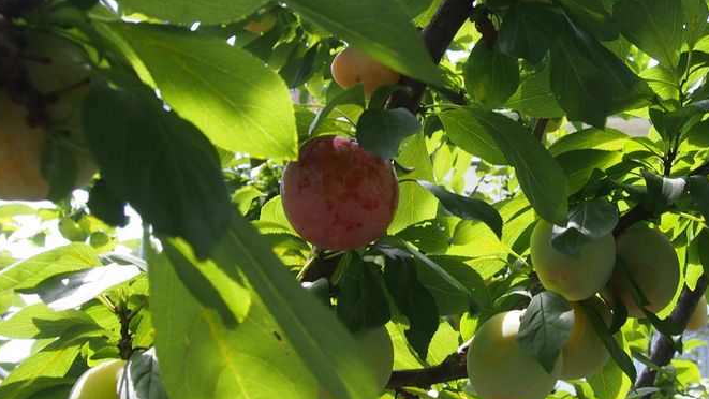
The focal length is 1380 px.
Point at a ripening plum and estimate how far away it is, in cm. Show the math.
Pixel: (27, 139)
Opposite edges: (8, 198), (65, 41)
Span in the image = sqrt((65 - 8)^2 + (198 - 41)^2) = 167 px
Real span ≈ 5.1 cm
Depth = focal length * real span / span in the image = 1380 * 5.1 / 167 = 42.1 cm
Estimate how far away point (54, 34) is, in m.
0.411
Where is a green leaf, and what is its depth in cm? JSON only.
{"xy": [231, 377], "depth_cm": 47.0}
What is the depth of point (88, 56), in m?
0.415
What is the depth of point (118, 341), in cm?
66.0
